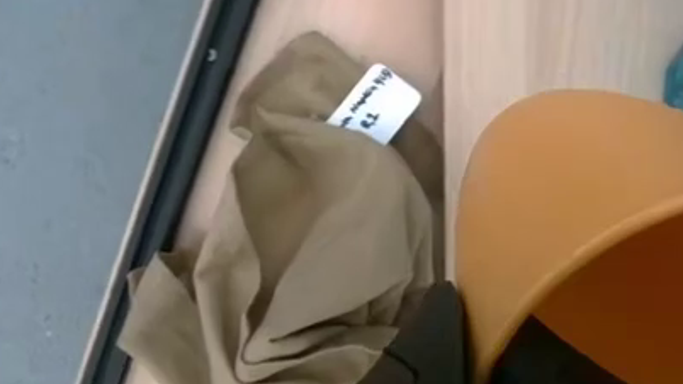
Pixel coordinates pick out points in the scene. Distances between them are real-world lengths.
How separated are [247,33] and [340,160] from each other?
10.3 centimetres

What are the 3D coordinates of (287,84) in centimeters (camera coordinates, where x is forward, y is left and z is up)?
(32.6, 3.0, 6.2)

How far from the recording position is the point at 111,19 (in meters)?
1.214

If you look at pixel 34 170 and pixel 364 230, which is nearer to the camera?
pixel 364 230

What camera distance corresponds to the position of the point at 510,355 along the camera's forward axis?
0.071 metres

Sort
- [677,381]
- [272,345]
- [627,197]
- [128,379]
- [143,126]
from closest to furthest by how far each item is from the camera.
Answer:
[627,197] < [677,381] < [272,345] < [128,379] < [143,126]

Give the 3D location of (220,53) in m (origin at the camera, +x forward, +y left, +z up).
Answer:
(0.323, 0.067, 0.077)

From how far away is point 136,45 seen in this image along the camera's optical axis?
3.971ft

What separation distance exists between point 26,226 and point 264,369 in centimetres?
124.0

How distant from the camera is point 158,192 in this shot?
336 mm

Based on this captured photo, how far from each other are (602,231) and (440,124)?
9.83 inches

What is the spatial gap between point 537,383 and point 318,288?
0.168 m

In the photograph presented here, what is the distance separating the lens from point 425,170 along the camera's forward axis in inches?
12.01

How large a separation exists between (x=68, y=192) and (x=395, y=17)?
1134 mm

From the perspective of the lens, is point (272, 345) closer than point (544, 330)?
No

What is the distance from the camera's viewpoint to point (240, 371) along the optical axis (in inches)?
9.60

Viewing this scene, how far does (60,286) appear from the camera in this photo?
4.249 ft

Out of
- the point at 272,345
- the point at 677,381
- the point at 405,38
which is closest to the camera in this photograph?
the point at 677,381

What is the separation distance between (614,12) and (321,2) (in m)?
0.161

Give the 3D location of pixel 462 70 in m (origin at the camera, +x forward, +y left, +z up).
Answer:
(0.278, -0.063, 0.062)

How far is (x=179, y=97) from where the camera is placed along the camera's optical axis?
32.8 centimetres

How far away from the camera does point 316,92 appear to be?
32.3 cm

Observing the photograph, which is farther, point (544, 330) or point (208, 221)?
point (208, 221)
